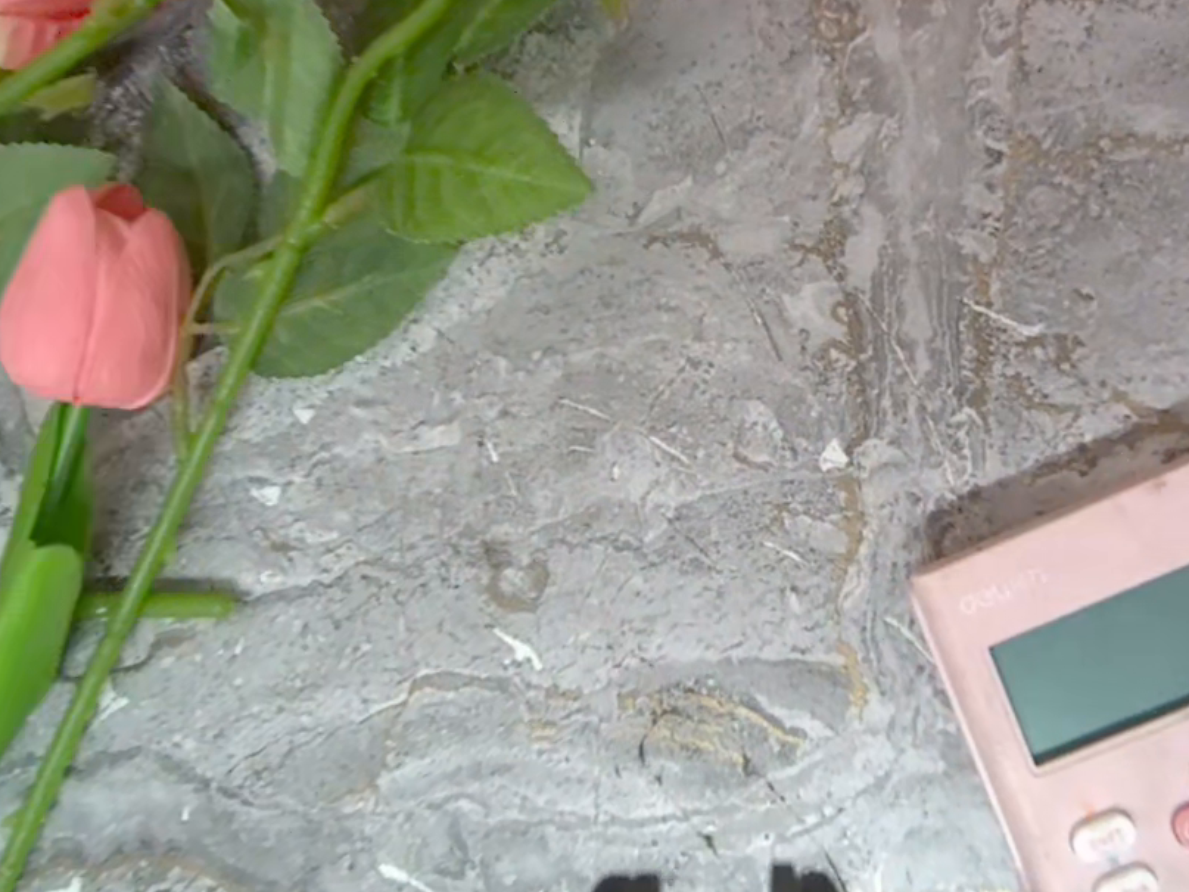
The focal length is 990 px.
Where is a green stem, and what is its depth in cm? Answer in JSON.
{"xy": [106, 597], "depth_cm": 23.5}
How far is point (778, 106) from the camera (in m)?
0.224
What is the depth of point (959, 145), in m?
0.218
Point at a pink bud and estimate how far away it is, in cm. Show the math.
Position in the image: (96, 302)
Opposite edges: (72, 401), (121, 184)
Size in pixels = √((121 - 72)² + (401 - 184)²) = 222 px
Real size ≈ 4.7 cm
Depth = focal length · real size / size in pixels = 990 · 4.7 / 222 = 21.0 cm
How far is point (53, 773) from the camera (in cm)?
23.2
